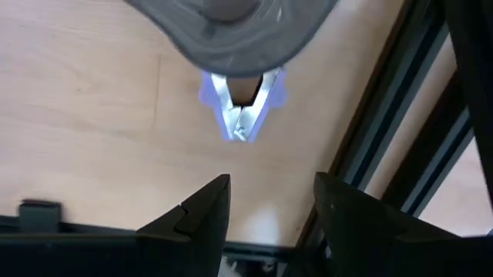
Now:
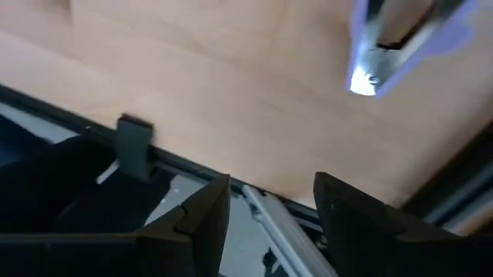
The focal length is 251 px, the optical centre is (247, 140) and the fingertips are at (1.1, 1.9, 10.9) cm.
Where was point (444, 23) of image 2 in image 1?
[274, 84]
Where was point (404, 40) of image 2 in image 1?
[250, 99]
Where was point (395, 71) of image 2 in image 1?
[255, 121]
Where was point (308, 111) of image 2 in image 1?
[202, 162]
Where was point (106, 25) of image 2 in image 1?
out of view
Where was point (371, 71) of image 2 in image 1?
[238, 123]
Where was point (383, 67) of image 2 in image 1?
[244, 119]
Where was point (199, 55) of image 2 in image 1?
[91, 132]
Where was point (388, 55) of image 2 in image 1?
[245, 111]
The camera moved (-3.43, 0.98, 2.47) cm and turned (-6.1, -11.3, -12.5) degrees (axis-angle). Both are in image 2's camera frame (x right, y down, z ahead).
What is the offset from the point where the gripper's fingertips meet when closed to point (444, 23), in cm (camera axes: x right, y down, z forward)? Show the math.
In image 1: (274, 84)
Lens distortion: small
Corrected for the turn = (274, 84) rotated by (6.1, 11.3, 12.5) degrees = (343, 65)
Shift in x = 343 − 444 = -101 px
Pixels from centre = 343 − 247 = 96 px
Depth = (focal length × move right − pixels from centre × move ahead) ÷ shift = (251 × (-3.43) − 96 × 2.47) ÷ (-101) = (-860.93 − 237.12) ÷ (-101) = -1098.05 ÷ (-101) = 10.9 cm
Right of the camera ≈ 8.7 cm
Down from the camera ≈ -5.2 cm
From the fingertips = (right, down, depth) − fingertips = (8.7, -5.2, 10.9) − (1.1, 1.9, 10.9) = (7.6, -7.1, 0.0) cm
Is that point where the fingertips would close? no
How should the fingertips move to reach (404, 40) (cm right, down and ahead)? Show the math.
In image 1: (250, 99)
Lens distortion: small
Corrected for the turn = (250, 99) rotated by (6.1, 11.3, 12.5) degrees = (313, 77)
Shift in x = 313 − 404 = -91 px
Pixels from centre = 313 − 247 = 66 px
Depth = (focal length × move right − pixels from centre × move ahead) ÷ shift = (251 × (-3.43) − 66 × 2.47) ÷ (-91) = (-860.93 − 163.02) ÷ (-91) = -1023.95 ÷ (-91) = 11.3 cm
Right of the camera = (x − centre x) × depth ÷ focal length = (404 − 247) × 11.3 ÷ 251 = 7.1 cm
Down from the camera = (y − centre y) × depth ÷ focal length = (40 − 140) × 11.3 ÷ 251 = -4.5 cm
From the fingertips = (right, down, depth) − fingertips = (7.1, -4.5, 11.3) − (1.1, 1.9, 10.9) = (6.0, -6.4, 0.4) cm
Is that point where the fingertips would close? no
